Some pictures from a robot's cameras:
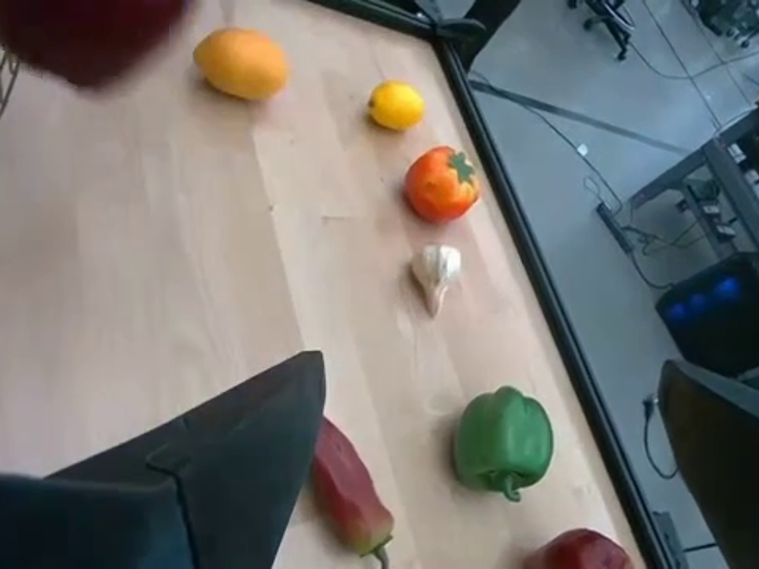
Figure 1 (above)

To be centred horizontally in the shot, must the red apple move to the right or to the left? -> right
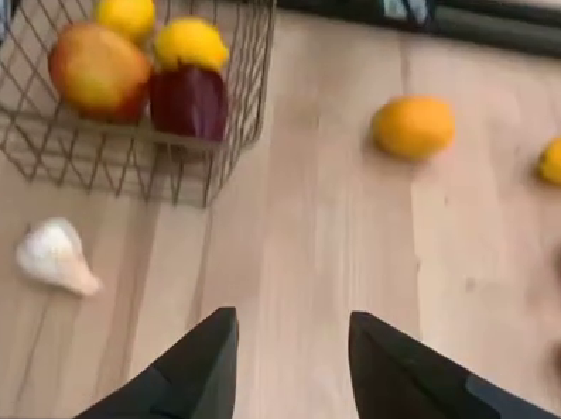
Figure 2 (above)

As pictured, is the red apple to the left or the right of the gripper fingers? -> left
